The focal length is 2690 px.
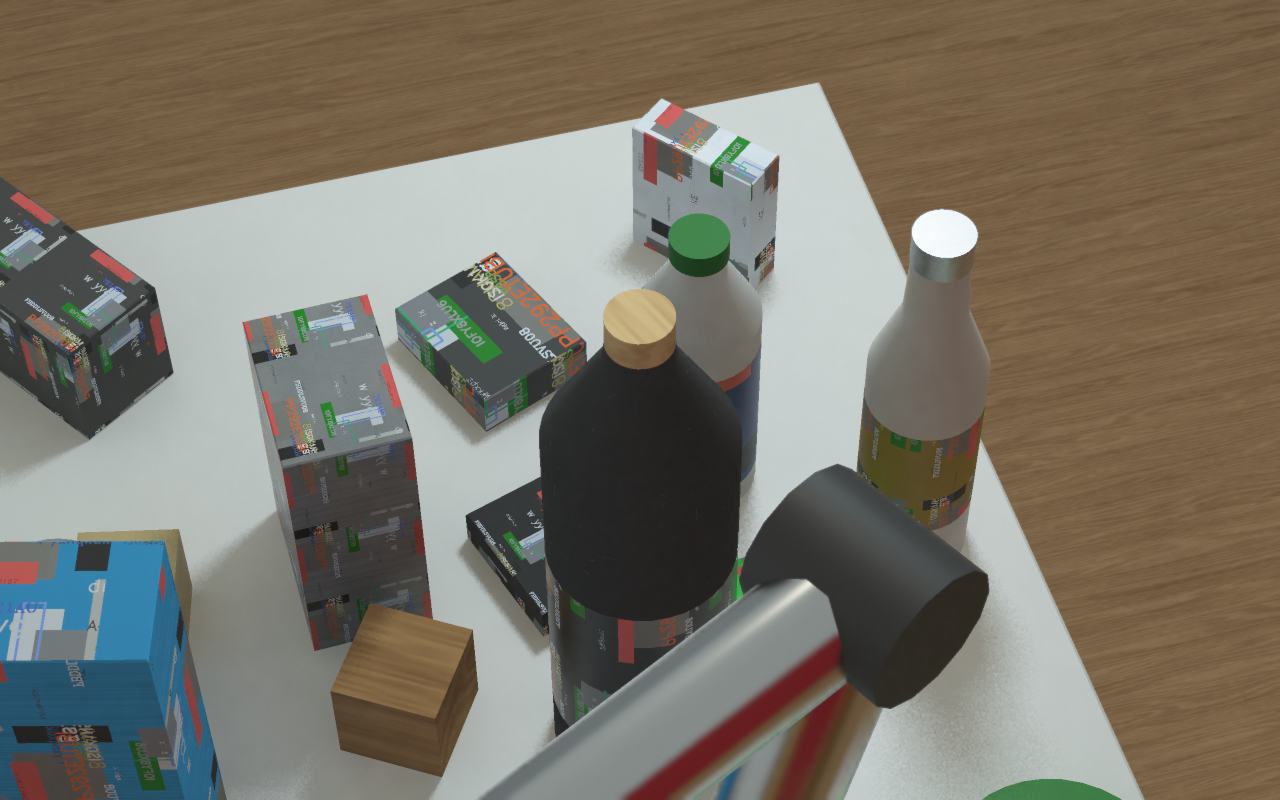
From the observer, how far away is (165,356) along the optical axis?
57.95 inches

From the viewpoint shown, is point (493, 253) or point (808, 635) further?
point (493, 253)

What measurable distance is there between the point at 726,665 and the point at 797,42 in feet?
6.672

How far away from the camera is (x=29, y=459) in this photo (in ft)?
4.757

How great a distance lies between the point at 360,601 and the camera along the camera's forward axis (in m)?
1.349

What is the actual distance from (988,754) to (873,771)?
0.191ft

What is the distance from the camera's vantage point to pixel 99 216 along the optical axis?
269.4 cm

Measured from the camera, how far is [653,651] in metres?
1.214

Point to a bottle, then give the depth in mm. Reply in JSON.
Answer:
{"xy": [635, 505], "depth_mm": 1132}

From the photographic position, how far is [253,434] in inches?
57.48

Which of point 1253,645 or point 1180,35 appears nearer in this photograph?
point 1253,645

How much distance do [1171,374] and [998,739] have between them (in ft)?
4.199

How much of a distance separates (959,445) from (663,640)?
202 millimetres

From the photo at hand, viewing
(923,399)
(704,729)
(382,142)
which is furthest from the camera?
(382,142)

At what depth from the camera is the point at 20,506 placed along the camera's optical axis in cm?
143.0

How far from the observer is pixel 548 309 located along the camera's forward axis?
1.479 meters

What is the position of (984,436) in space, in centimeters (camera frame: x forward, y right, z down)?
(251.2, 32.1, 3.4)

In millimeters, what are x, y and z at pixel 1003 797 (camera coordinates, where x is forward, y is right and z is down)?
(1288, 174, 190)
